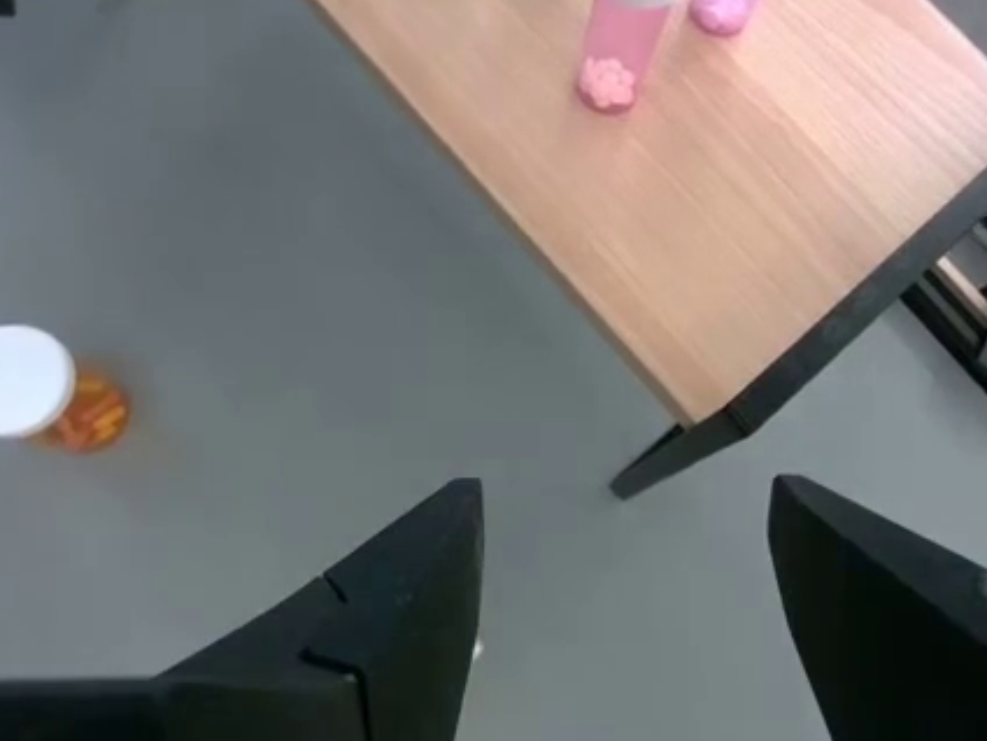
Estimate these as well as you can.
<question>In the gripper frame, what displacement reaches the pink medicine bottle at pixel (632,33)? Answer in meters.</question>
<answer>right: 0.008 / up: 0.076 / forward: 0.173</answer>
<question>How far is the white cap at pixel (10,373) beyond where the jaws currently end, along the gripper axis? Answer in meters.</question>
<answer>0.192</answer>
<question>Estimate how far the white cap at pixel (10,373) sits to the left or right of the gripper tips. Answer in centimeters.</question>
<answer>left: 23.7</answer>
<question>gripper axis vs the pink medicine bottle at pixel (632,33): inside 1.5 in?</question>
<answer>No</answer>
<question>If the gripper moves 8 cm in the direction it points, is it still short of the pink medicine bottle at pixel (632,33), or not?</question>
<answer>Yes</answer>
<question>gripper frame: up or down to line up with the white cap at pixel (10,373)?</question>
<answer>down</answer>
